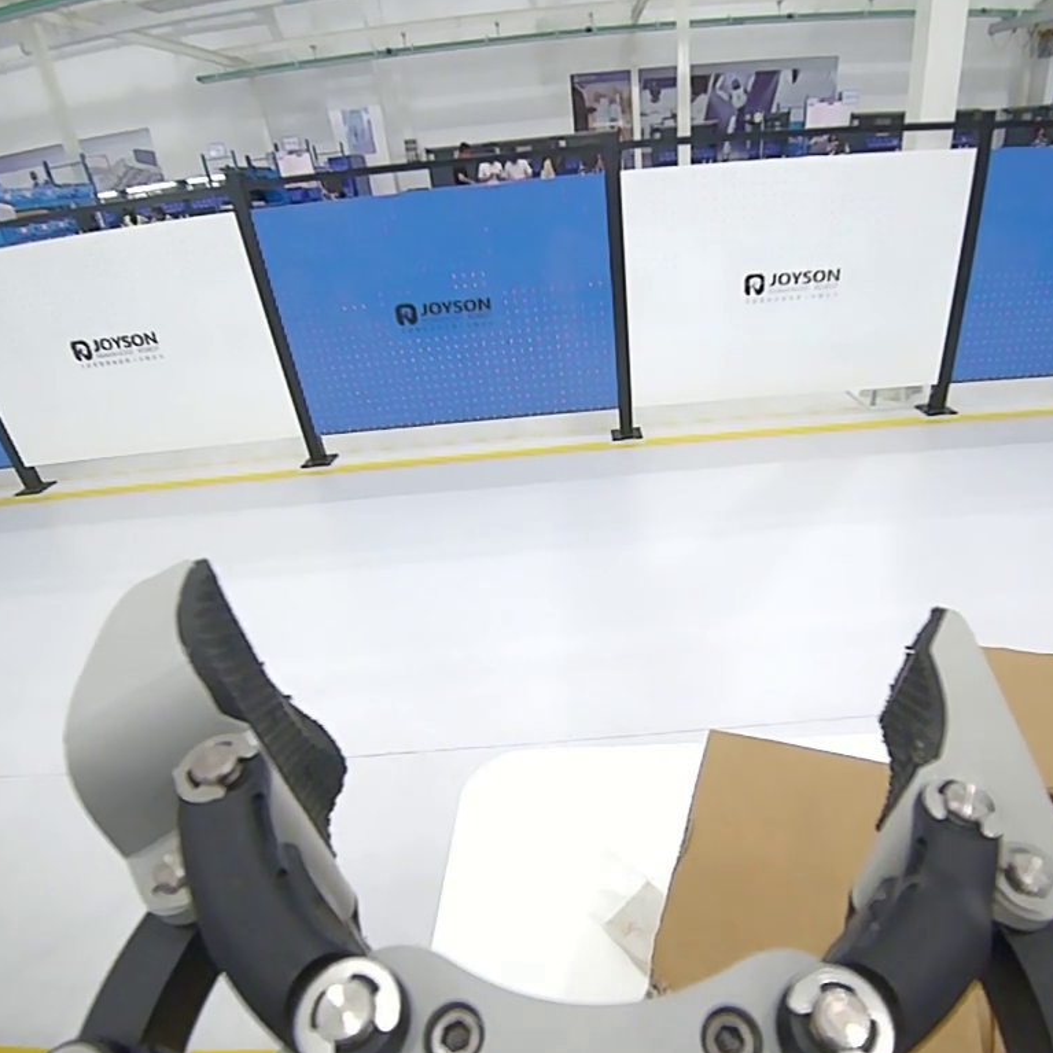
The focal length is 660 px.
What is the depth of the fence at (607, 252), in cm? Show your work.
True size ≈ 112.3 cm
Edges: (599, 141), (621, 438)
Apparent size = √((621 - 599)² + (438 - 141)²) = 298 px
Depth = focal length · true size / apparent size = 660 · 112.3 / 298 = 248.7 cm
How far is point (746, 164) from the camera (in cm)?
238.5
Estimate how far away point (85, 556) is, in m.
2.300
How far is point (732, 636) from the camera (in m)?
1.683
